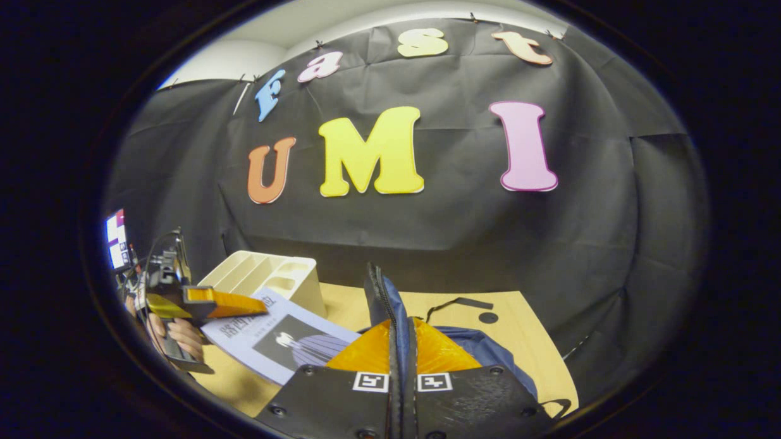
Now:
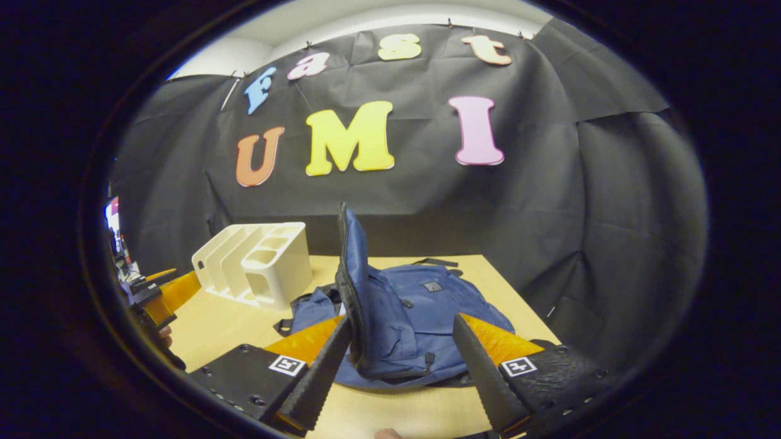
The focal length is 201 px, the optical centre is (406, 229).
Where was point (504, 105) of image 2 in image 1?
[554, 113]
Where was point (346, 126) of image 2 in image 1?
[364, 137]
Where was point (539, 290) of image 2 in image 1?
[572, 326]
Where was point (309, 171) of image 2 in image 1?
[324, 191]
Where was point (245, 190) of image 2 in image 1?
[257, 207]
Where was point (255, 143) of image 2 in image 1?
[266, 155]
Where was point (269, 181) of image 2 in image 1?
[281, 199]
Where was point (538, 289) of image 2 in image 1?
[572, 325]
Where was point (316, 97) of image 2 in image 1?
[329, 102]
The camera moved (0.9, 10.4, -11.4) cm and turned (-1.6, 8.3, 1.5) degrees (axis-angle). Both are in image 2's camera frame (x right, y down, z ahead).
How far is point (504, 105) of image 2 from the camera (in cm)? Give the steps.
In image 1: (554, 113)
Lens distortion: too large to triangulate
Estimated depth ~ 53.2 cm
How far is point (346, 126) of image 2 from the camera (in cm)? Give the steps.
In image 1: (364, 137)
Lens distortion: too large to triangulate
Estimated depth ~ 65.3 cm
